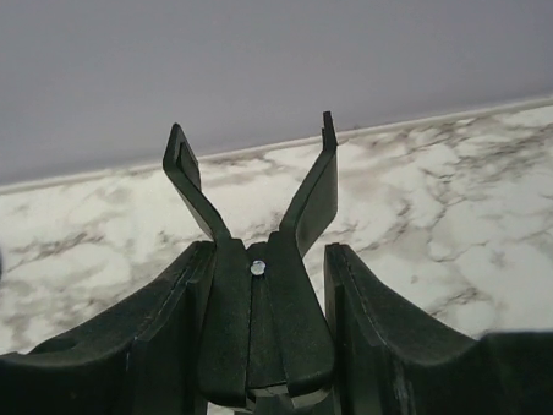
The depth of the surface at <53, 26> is 0.383 metres.
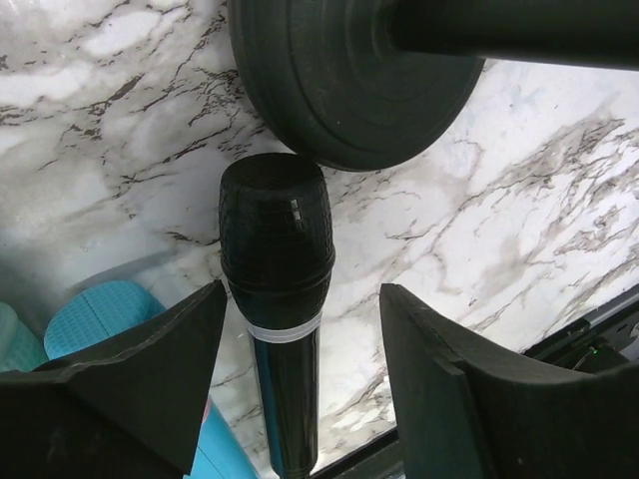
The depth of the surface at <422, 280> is 0.246 metres.
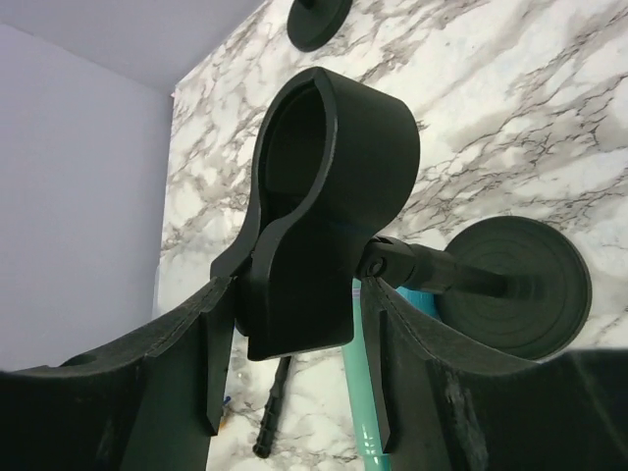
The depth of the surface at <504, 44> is 0.310 metres.
